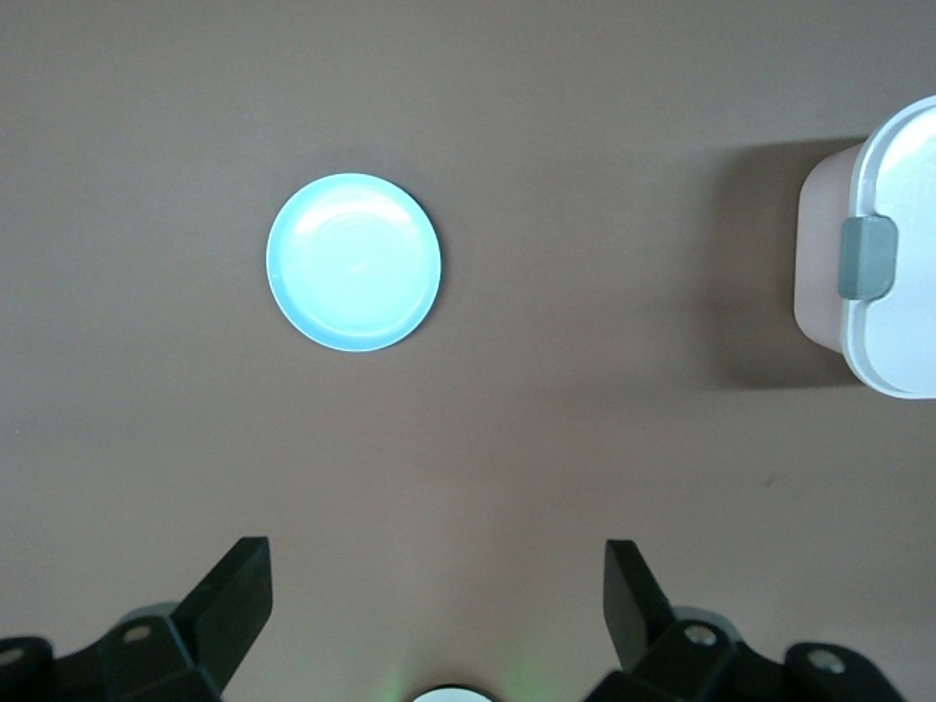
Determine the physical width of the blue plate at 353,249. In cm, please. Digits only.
18.5
